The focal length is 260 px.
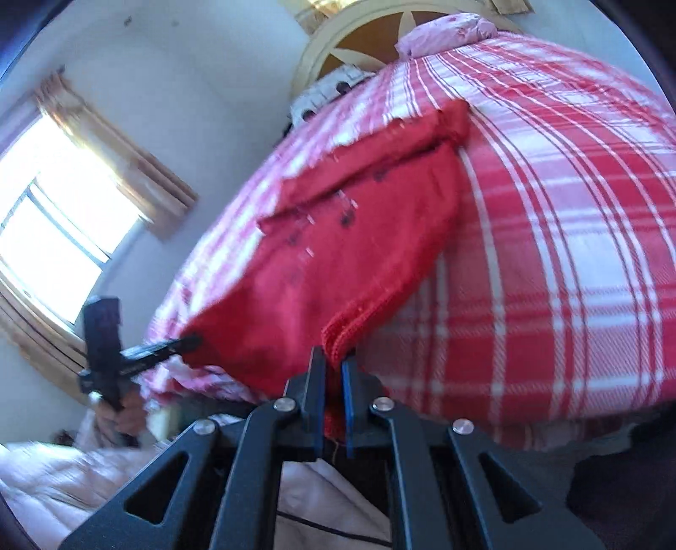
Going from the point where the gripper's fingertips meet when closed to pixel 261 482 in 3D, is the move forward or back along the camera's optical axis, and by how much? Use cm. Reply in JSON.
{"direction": "back", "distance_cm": 8.1}

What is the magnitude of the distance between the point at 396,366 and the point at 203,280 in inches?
21.39

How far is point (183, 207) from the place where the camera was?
54.68 inches

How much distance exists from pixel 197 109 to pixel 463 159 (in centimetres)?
217.3

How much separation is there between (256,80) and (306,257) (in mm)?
2067

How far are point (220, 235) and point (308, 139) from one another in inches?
18.22

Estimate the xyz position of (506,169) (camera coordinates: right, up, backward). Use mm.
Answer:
(158, 108, -173)

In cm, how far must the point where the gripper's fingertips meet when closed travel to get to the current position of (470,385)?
8.4

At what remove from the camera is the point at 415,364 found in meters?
0.160

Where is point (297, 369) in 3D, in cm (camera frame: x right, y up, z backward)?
(-2.7, -6.7, -20.9)

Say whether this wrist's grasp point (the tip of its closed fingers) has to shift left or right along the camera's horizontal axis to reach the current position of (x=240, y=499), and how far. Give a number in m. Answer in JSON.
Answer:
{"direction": "left", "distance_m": 0.022}

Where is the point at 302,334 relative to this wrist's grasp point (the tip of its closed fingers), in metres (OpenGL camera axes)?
(-0.025, -0.003, -0.094)

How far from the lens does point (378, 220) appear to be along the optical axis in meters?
0.244

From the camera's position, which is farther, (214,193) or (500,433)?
(214,193)

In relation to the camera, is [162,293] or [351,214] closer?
[351,214]

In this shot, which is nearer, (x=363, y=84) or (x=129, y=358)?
(x=129, y=358)

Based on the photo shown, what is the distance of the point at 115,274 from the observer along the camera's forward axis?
115.8cm

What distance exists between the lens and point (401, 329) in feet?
0.583

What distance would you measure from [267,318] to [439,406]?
19.9 centimetres

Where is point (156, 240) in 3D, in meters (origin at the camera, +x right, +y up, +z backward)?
(-1.109, 0.311, -1.363)

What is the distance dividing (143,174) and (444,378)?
1.788m

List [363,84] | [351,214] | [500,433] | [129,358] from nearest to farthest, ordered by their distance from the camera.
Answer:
[500,433]
[129,358]
[351,214]
[363,84]

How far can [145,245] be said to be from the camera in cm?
130.7

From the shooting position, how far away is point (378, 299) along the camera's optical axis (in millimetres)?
136

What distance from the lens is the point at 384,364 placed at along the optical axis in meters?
0.175

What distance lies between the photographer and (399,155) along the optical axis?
28.9 cm

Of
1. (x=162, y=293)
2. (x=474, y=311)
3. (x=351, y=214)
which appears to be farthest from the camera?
(x=162, y=293)
